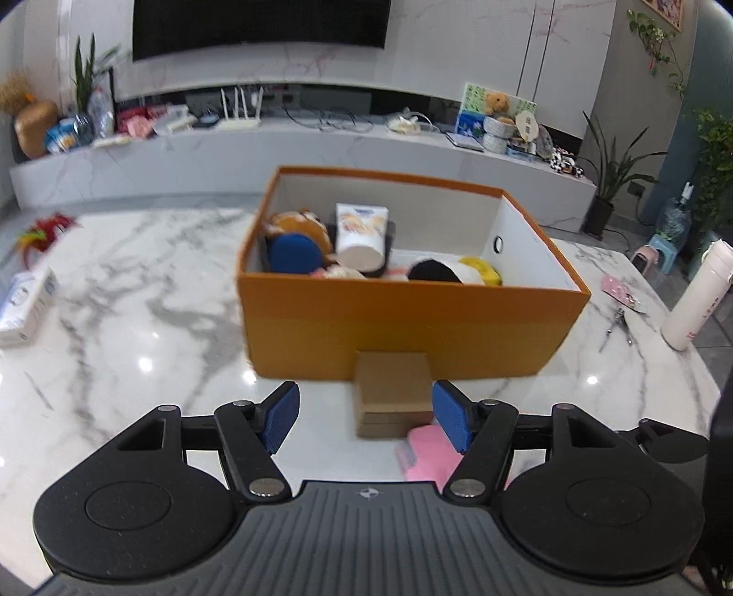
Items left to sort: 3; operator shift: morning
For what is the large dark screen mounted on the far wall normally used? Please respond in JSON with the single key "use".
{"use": "watching video programmes"}
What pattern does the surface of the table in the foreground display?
White marble with grey veining
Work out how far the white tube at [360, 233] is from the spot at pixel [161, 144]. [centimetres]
145.9
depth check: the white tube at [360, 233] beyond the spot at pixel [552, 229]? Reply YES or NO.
NO
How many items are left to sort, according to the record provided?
3 items
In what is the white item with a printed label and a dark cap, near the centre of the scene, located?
In the large open orange box
